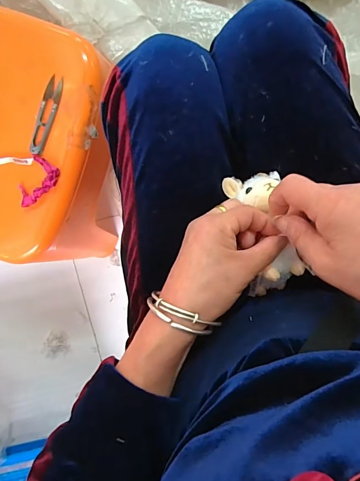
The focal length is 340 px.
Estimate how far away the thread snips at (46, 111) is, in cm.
45.0
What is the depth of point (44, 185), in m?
0.44
